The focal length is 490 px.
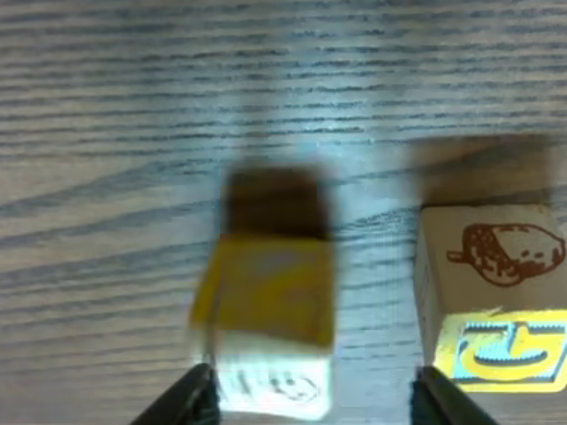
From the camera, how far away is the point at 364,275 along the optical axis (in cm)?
12.8

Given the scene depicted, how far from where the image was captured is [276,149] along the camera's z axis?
10.4 cm

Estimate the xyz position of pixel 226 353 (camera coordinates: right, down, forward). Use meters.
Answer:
(-0.012, 0.029, 0.103)

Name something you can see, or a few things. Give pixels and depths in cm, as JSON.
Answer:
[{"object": "acorn block", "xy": [505, 299], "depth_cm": 9.0}]

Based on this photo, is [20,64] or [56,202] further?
[56,202]

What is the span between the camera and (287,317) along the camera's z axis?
105mm

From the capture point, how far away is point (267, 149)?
10.4 cm

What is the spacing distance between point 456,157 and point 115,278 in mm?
94

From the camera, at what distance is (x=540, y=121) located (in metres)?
0.095

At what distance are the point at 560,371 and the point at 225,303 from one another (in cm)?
7.2

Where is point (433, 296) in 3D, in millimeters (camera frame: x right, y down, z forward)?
(31, 17, 97)

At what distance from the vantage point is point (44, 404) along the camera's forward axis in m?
0.186

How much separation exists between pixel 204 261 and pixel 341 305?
40 millimetres

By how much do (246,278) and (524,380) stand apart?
0.064 metres

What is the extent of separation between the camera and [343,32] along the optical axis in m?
0.086

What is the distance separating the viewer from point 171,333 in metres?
0.151

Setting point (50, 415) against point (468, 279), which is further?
point (50, 415)
